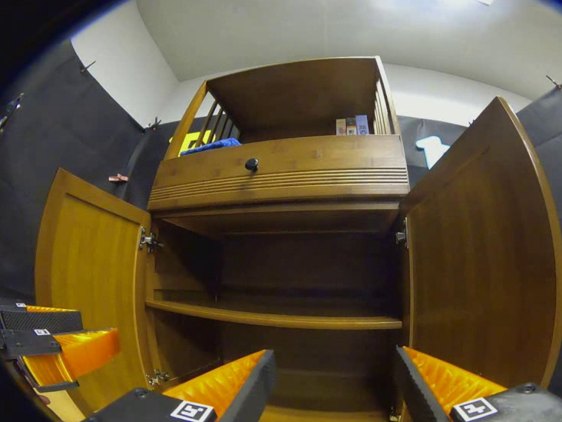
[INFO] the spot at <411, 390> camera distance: 7.5 cm.
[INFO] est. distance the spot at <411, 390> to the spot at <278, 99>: 98.1 cm.
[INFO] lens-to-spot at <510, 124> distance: 11.1 cm.
